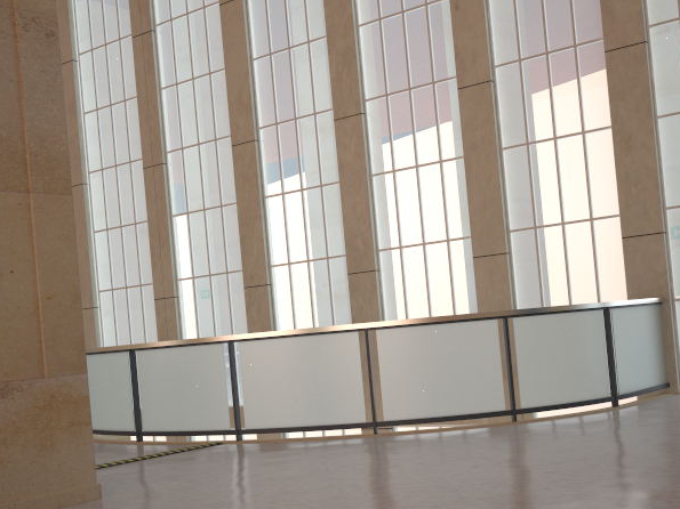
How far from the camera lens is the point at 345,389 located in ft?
51.9

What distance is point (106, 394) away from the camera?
61.8ft

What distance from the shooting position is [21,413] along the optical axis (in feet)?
36.0

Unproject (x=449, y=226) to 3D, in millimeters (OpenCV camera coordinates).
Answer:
(2312, -585, 21289)

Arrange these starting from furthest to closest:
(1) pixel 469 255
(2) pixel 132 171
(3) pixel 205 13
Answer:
(2) pixel 132 171 → (3) pixel 205 13 → (1) pixel 469 255

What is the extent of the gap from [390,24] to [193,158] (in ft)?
22.0

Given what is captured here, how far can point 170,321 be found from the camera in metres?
26.5

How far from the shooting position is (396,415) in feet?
51.3

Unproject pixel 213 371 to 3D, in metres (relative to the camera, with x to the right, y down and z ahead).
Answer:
(-2.11, 1.95, 16.83)

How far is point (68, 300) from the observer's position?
11630mm

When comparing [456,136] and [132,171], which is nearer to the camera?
[456,136]

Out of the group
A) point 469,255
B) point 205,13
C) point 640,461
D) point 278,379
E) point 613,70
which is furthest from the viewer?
point 205,13

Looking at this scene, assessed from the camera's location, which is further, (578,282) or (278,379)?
(578,282)

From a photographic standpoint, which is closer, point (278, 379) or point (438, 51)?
point (278, 379)

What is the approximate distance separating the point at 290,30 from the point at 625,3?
27.5 ft

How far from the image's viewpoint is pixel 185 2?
2637 cm

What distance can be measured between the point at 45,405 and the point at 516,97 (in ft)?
40.5

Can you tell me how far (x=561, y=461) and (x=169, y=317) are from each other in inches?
666

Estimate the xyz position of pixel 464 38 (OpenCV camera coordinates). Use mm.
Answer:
(2558, -4427, 20931)

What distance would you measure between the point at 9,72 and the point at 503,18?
462 inches

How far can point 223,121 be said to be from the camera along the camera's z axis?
25.5 m

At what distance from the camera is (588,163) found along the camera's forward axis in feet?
63.4

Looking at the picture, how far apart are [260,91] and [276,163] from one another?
5.99 feet
